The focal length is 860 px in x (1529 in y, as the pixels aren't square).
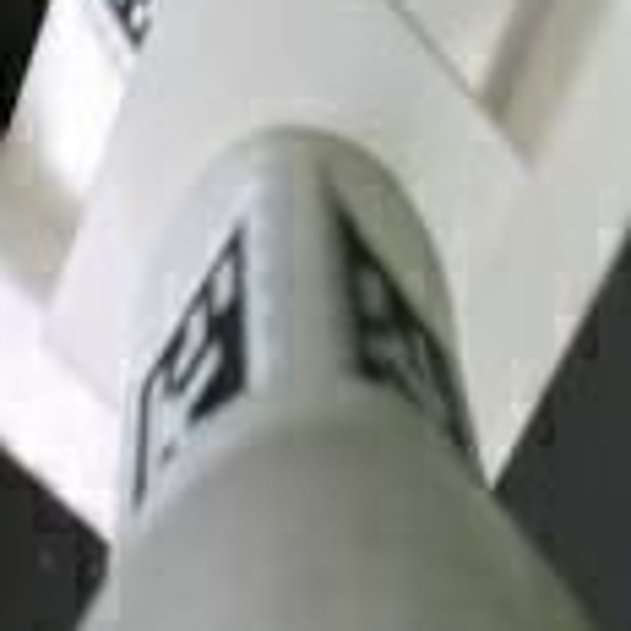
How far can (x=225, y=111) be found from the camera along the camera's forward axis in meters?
0.127

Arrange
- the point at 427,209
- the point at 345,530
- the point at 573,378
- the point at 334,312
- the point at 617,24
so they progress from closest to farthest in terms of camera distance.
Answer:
1. the point at 345,530
2. the point at 334,312
3. the point at 427,209
4. the point at 617,24
5. the point at 573,378

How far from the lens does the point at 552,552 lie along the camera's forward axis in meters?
0.231

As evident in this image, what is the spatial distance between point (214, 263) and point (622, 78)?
9.5cm

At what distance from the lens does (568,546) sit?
0.231 m

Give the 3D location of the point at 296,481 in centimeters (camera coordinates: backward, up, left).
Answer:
(-6.8, -0.7, 0.1)

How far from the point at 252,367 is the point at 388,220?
0.027 meters

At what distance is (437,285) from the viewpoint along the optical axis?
112 mm

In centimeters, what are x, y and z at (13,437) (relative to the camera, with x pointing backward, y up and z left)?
(-17.7, -1.4, 6.2)

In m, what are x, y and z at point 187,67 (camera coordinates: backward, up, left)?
(-0.125, 0.020, 0.019)

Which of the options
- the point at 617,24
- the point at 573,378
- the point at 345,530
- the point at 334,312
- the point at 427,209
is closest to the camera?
the point at 345,530

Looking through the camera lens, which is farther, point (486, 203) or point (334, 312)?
point (486, 203)

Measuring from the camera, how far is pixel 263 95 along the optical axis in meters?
0.127

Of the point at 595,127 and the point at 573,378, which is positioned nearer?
the point at 595,127

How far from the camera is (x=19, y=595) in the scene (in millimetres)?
223

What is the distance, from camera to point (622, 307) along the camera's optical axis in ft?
0.697

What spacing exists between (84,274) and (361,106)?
45 millimetres

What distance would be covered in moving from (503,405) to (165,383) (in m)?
0.096

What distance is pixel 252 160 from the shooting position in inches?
4.19

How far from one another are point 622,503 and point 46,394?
0.146 metres

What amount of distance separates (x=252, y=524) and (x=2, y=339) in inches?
4.74

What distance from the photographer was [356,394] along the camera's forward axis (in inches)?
3.21

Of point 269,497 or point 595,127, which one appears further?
point 595,127
